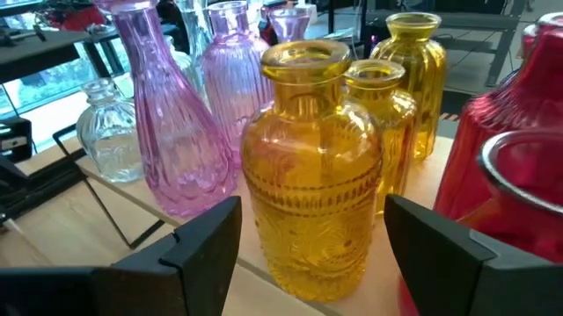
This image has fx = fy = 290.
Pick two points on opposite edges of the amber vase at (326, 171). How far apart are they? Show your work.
True size ~ 5.7 cm
Opposite edges: (243, 171), (379, 171)
Size in pixels = 379 - 243 = 136 px
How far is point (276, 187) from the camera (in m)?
0.114
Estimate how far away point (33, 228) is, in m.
0.421
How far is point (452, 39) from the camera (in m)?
2.925
